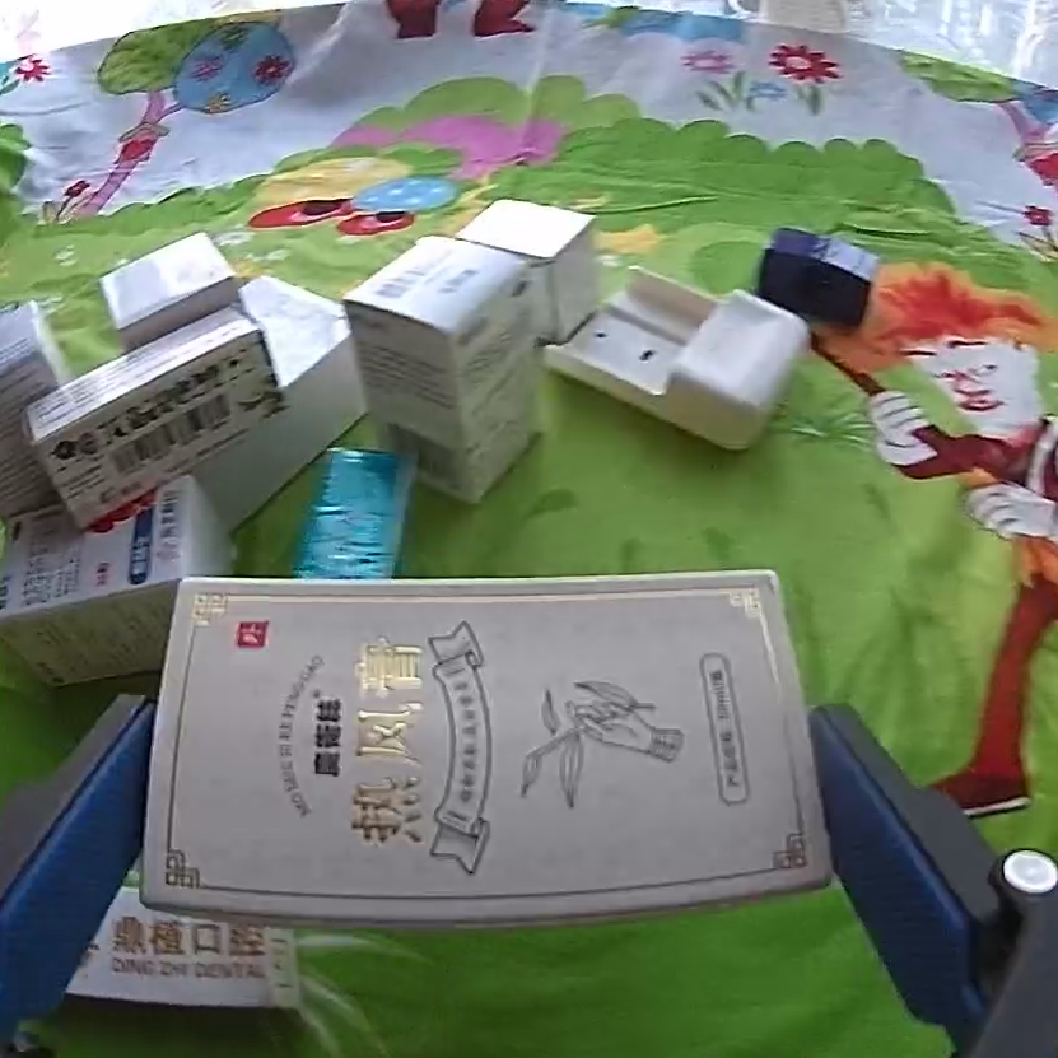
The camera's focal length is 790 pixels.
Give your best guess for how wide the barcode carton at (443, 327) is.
About 5.3 cm across.
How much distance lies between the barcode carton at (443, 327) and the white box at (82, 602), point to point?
About 12.3 cm, straight-line.
